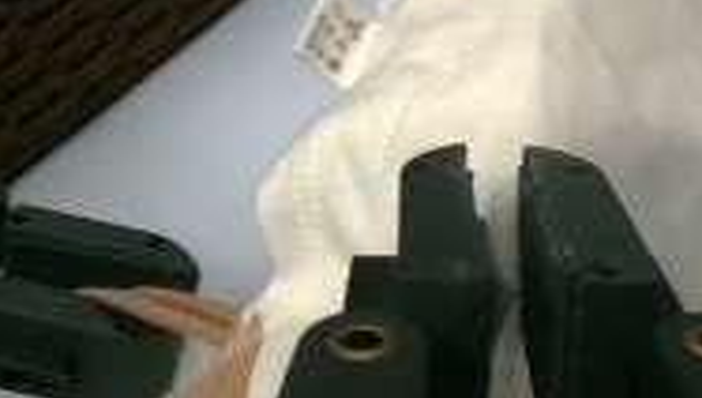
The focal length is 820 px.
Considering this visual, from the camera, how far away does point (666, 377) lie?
0.216 feet

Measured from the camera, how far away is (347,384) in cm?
6.7

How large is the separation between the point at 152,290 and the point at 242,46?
19.0 cm

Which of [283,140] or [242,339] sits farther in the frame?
[283,140]

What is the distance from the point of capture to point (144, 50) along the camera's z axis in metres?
0.34

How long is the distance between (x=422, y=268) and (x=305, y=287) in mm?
65

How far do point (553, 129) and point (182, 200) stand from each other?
196 mm

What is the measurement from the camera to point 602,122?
0.412 feet

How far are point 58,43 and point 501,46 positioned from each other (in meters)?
0.23

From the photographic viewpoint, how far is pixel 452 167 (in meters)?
0.10

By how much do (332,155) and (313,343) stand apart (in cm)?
8.4

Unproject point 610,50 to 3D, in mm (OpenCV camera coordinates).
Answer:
(46, -26, 141)

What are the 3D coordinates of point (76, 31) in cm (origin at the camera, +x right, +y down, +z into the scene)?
(-10.5, -6.5, 32.4)

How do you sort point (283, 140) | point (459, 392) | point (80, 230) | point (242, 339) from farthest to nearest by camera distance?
point (283, 140), point (80, 230), point (242, 339), point (459, 392)

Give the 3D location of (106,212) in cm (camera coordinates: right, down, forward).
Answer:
(-8.7, 0.4, 30.2)

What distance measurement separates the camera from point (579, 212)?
87 mm

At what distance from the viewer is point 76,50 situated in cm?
32.5

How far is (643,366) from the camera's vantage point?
0.233 ft

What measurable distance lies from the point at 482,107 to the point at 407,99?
0.02 metres

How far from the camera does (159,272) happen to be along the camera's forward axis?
178 mm

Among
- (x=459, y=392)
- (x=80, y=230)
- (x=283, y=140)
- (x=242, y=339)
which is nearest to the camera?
(x=459, y=392)

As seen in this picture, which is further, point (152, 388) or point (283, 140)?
point (283, 140)

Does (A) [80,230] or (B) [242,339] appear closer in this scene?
(B) [242,339]
